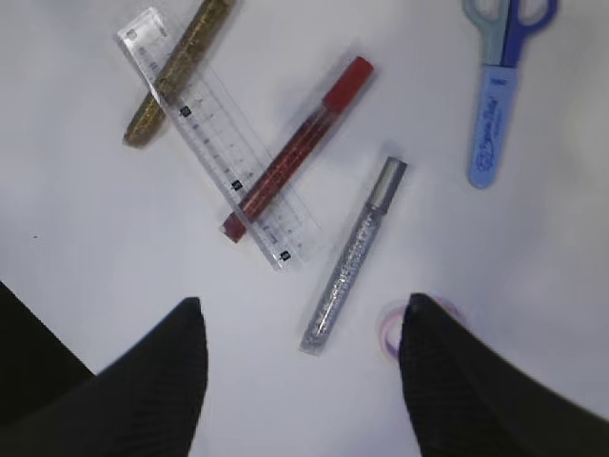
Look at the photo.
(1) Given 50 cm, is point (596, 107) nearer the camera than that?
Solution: yes
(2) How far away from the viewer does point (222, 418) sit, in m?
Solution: 0.307 m
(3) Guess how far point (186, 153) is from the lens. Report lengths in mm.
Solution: 285 mm
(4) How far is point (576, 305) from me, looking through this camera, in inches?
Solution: 11.3 in
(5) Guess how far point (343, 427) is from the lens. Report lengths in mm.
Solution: 304 mm
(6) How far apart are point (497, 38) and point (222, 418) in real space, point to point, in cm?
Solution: 28.6 cm
